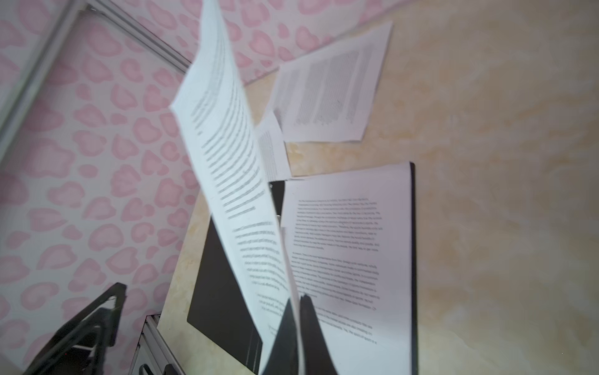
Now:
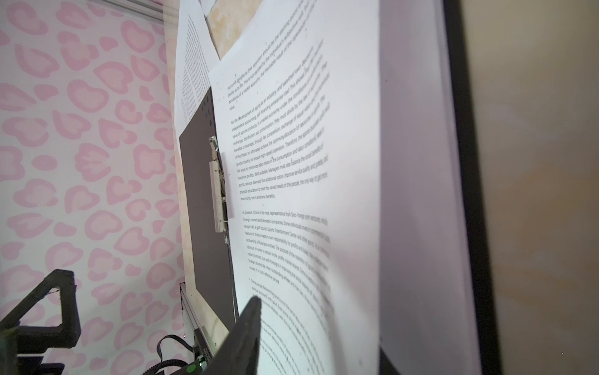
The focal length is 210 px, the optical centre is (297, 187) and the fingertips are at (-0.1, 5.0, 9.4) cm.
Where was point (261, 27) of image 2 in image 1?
[334, 186]
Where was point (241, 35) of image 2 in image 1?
[316, 176]
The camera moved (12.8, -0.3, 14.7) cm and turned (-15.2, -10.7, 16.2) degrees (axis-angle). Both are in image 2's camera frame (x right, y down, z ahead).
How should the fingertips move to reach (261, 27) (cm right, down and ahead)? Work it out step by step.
In image 1: (334, 186)
Lens distortion: small
With the camera's turn undone = (334, 186) rotated by (15.2, 10.7, -16.2) degrees = (368, 110)
Shift in x = 368 - 261 = 107 px
Pixels from centre = 368 - 297 = 71 px
Depth = (focal length * move right - pixels from centre * move ahead) / shift = (210 * 12.8 - 71 * 14.7) / 107 = (2688 - 1043.7) / 107 = 1644.3 / 107 = 15.4 cm
Right of the camera ~ -2.6 cm
Down from the camera ~ -11.0 cm
Offset = (right, down, depth) - fingertips = (-2.6, -11.0, 15.4) - (-0.1, 5.0, 9.4) = (-2.5, -16.0, 6.0) cm
If I closed now, would that point be between the fingertips? no
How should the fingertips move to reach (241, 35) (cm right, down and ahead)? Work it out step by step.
In image 1: (316, 176)
Lens distortion: small
With the camera's turn undone = (316, 176) rotated by (15.2, 10.7, -16.2) degrees = (346, 106)
Shift in x = 346 - 241 = 105 px
Pixels from centre = 346 - 297 = 49 px
Depth = (focal length * move right - pixels from centre * move ahead) / shift = (210 * 12.8 - 49 * 14.7) / 105 = (2688 - 720.3) / 105 = 1967.7 / 105 = 18.7 cm
Right of the camera ~ -5.0 cm
Down from the camera ~ -12.7 cm
Offset = (right, down, depth) - fingertips = (-5.0, -12.7, 18.7) - (-0.1, 5.0, 9.4) = (-4.9, -17.7, 9.3) cm
If I closed now, would that point be between the fingertips? no
